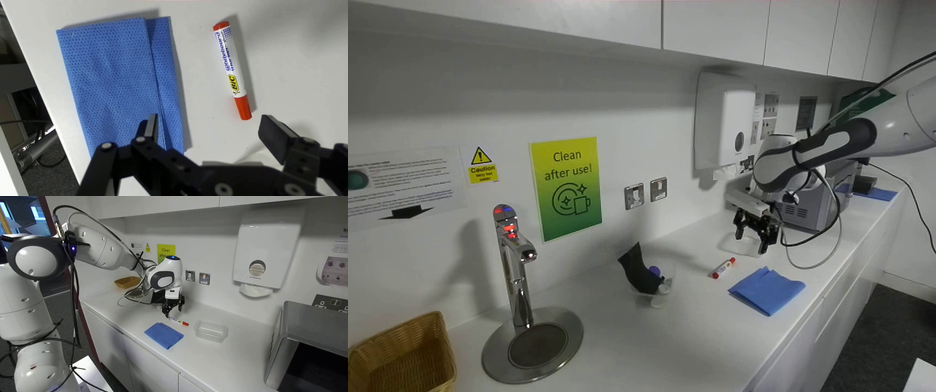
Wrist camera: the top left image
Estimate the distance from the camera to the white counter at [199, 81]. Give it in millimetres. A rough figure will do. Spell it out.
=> Two hundred seventy-four millimetres
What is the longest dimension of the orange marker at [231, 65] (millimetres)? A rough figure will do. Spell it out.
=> One hundred thirty-six millimetres
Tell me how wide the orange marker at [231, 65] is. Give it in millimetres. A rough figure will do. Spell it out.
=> Nineteen millimetres
